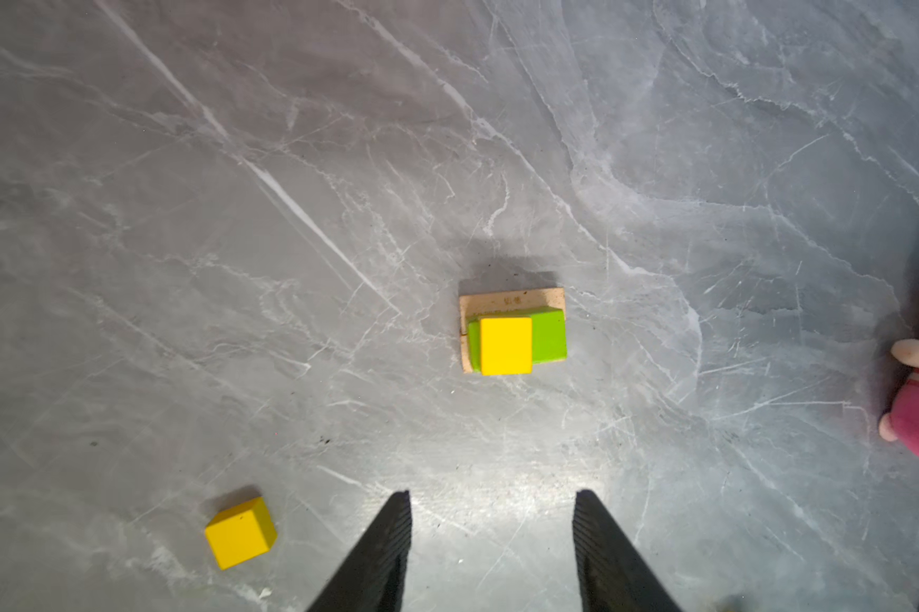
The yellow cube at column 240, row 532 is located 226 mm from the end effector's fingertips.
